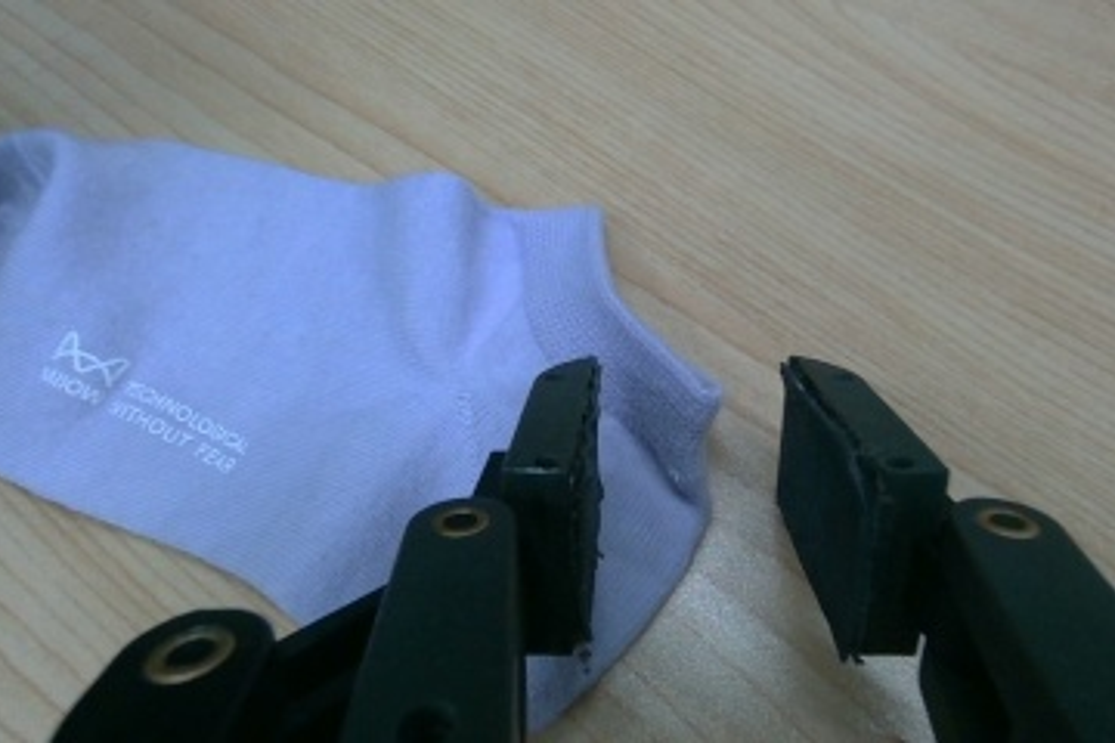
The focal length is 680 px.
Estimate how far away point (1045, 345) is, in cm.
12.3
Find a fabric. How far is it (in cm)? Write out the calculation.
Position in the image: (271, 332)
Edges: (235, 573), (414, 178)
Apparent size = sqrt((414 - 235)**2 + (573 - 178)**2) = 434 px
Real size ~ 8.0 cm
Distance = focal length * real size / apparent size = 680 * 8.0 / 434 = 12.5 cm
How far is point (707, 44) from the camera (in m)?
0.169
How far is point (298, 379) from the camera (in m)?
0.126
